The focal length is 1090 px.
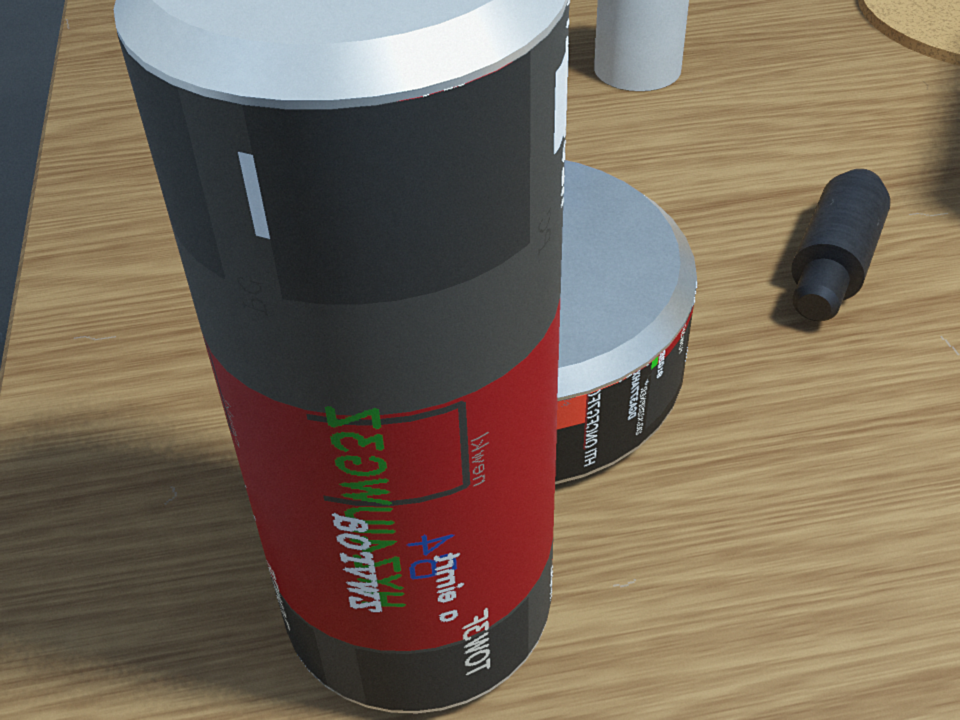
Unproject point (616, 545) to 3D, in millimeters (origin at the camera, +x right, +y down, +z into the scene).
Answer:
(28, 39, 227)

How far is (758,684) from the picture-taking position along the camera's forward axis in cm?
20.4

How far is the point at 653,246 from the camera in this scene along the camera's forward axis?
0.242 m

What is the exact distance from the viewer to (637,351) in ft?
0.725

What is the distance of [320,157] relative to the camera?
0.373ft

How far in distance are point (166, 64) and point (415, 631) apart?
0.333ft

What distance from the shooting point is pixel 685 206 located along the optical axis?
31.0cm

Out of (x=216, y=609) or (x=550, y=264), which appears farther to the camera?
(x=216, y=609)

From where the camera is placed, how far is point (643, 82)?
13.86 inches

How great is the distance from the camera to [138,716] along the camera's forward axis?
20.3cm

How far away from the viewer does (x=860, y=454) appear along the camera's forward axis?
24.3 cm

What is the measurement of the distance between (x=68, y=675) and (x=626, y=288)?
136 millimetres

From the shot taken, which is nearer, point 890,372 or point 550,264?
point 550,264

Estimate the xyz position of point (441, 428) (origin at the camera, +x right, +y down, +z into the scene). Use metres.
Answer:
(-0.005, 0.009, 0.146)

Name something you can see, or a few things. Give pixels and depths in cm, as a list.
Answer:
- plug (839,243): 26.8 cm

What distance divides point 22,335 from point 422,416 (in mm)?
175

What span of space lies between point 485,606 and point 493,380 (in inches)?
2.02

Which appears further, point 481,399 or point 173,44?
point 481,399
